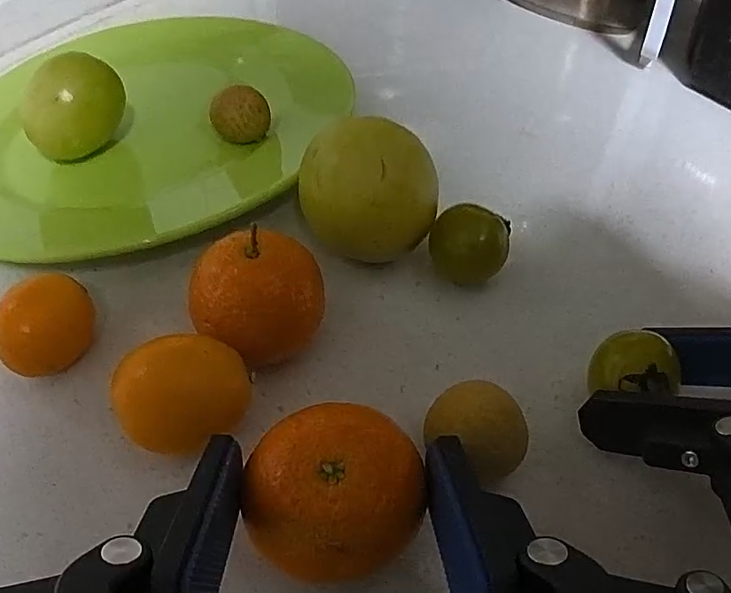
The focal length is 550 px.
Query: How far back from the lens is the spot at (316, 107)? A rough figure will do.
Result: 0.24 m.
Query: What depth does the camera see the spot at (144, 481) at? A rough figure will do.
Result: 0.14 m.
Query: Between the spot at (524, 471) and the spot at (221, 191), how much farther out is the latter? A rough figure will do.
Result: 0.05 m.
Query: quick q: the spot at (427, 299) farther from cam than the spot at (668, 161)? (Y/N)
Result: N.
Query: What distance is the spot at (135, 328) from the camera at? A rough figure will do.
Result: 0.17 m.
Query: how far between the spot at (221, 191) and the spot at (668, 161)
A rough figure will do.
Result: 0.25 m.
